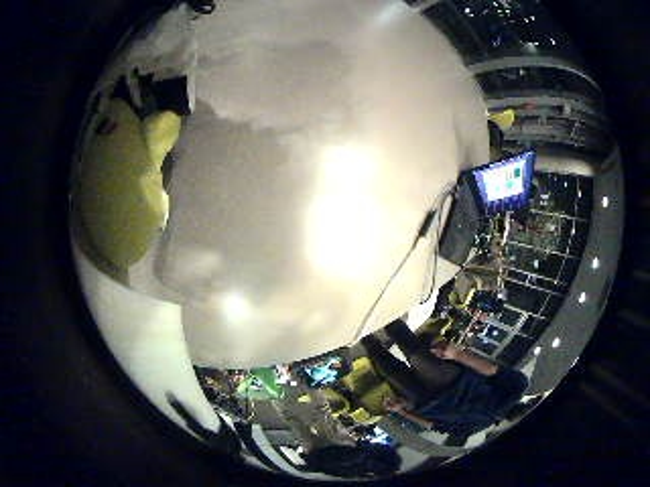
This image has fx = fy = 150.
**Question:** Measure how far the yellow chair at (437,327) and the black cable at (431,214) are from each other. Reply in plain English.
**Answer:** Straight-line distance, the yellow chair at (437,327) to the black cable at (431,214): 2629 mm.

